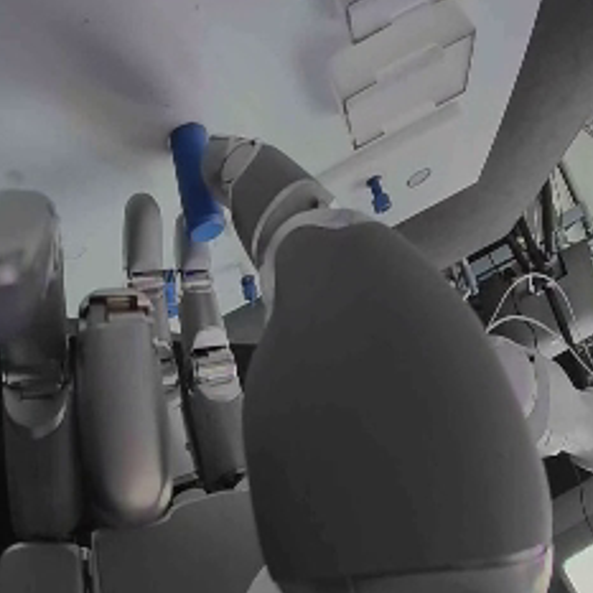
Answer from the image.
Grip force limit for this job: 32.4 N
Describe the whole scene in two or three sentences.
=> A grey robotic hand with jointed fingers reaches across a pale surface, with a blue cylindrical piece near its thumb tip. Other small blue pieces and a pale, box-like object are nearby. Cables and dark equipment are visible at the right.
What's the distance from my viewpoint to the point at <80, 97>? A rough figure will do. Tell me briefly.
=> 0.09 meters from the camera.
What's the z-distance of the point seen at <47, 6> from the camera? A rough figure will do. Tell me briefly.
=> Roughly 0.06 meters.
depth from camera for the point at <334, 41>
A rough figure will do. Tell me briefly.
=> The depth is 0.13 meters.
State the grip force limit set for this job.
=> 32.4 N
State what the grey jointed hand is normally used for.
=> Grasping and handling objects
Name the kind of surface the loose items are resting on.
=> A smooth, pale, flat surface
